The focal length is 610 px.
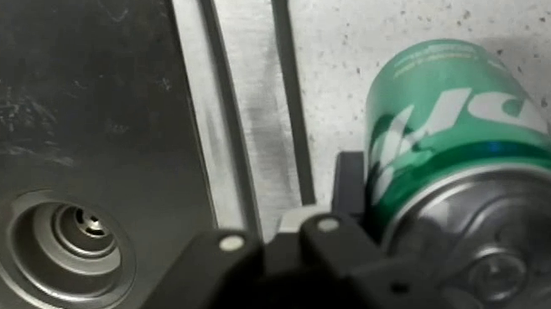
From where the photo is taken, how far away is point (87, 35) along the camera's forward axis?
0.42m

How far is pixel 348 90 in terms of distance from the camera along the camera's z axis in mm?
266

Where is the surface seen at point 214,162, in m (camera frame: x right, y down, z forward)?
(-0.028, 0.003, 0.296)

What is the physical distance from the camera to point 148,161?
45.6cm

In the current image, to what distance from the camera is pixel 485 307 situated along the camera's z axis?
136 millimetres

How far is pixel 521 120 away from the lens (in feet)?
0.47

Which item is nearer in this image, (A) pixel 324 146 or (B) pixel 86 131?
(A) pixel 324 146

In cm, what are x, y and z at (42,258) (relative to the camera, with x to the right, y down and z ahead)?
(-18.9, 8.4, 54.1)

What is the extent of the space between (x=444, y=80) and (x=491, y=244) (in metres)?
0.06

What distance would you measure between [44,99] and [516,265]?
38.5 centimetres

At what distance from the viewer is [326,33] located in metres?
0.26

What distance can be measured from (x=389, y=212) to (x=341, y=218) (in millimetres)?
15

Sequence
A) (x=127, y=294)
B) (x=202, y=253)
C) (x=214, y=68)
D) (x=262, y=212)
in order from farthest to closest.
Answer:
(x=127, y=294) → (x=262, y=212) → (x=214, y=68) → (x=202, y=253)

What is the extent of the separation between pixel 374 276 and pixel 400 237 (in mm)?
38

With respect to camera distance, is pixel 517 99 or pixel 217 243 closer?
pixel 217 243

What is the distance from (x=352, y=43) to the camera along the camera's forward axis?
25.6 cm

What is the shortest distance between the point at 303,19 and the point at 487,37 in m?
0.08

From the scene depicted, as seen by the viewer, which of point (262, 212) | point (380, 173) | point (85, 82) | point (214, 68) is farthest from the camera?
point (85, 82)

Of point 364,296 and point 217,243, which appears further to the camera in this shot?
point 217,243

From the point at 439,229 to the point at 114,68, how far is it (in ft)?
1.10

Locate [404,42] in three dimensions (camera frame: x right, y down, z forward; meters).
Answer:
(0.054, -0.047, 0.251)

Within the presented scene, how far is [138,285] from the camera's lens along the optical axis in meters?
0.52

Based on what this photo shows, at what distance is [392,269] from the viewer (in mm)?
100
